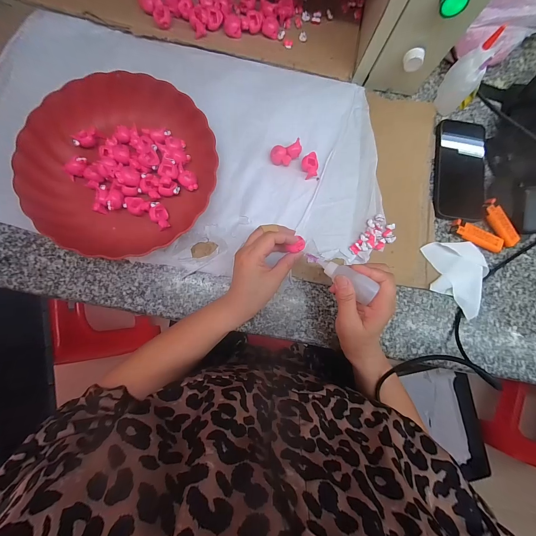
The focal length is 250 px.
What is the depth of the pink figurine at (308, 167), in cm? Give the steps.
Endpoints: (310, 152), (310, 178)
Actual span ≈ 3.9 cm
Apparent span = 178 - 152 = 26 px
Depth = focal length · actual span / apparent span = 250 · 3.9 / 26 = 37.5 cm
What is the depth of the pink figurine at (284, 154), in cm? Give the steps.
Endpoints: (270, 159), (302, 149)
Actual span ≈ 4.9 cm
Apparent span = √((302 - 270)² + (159 - 149)²) = 34 px
Depth = focal length · actual span / apparent span = 250 · 4.9 / 34 = 36.0 cm
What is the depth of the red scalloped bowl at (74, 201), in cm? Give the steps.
Endpoints: (11, 164), (218, 164)
Actual span ≈ 28.0 cm
Apparent span = 218 - 11 = 207 px
Depth = focal length · actual span / apparent span = 250 · 28.0 / 207 = 33.8 cm
